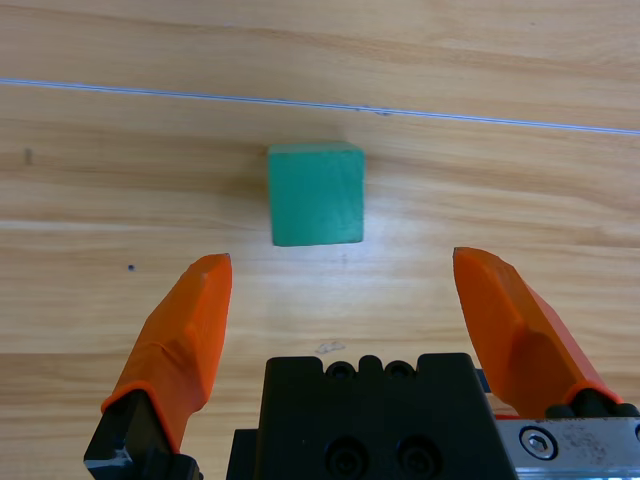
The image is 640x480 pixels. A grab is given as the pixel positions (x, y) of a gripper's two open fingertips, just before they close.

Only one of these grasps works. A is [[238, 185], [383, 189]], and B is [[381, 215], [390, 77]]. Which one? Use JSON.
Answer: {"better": "A", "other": "slips"}

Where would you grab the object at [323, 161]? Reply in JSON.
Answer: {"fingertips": [[248, 187], [374, 183]]}

